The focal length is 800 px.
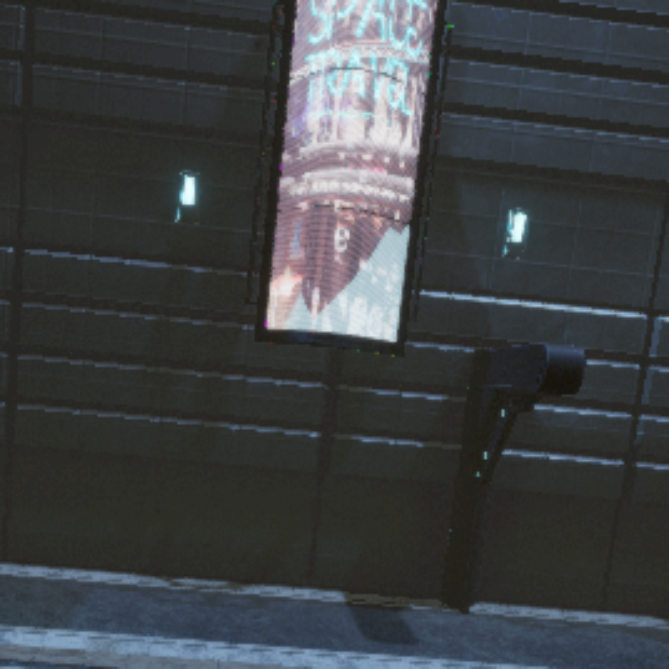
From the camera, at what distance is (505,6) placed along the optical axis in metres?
16.3

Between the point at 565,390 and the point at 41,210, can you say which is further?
the point at 41,210

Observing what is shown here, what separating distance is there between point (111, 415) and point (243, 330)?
9.69 feet

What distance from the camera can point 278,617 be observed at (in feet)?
42.6

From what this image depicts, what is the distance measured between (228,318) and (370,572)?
5701 mm

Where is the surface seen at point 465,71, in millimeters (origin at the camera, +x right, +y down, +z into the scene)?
(2270, -4514, 15898)

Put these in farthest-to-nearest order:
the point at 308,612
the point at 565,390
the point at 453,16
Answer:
the point at 453,16
the point at 308,612
the point at 565,390

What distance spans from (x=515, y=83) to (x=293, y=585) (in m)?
10.2

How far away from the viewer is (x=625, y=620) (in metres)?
15.5

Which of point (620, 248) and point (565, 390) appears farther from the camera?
point (620, 248)

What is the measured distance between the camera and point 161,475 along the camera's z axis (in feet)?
49.1

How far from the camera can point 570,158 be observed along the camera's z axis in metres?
16.1

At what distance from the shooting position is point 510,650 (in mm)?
12699

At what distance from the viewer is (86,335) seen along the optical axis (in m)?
14.7

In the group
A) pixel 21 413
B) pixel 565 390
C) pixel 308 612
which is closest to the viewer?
pixel 565 390

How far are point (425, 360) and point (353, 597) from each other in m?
4.75

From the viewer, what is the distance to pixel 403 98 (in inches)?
620

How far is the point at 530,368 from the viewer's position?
41.7ft

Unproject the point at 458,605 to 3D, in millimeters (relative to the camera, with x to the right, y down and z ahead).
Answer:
(2372, 5249, 14885)

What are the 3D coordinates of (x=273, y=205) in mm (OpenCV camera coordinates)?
(-1142, -2131, 14872)

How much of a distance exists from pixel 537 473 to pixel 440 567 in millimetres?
2648

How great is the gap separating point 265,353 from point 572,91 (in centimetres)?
731

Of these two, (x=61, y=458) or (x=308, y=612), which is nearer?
(x=308, y=612)
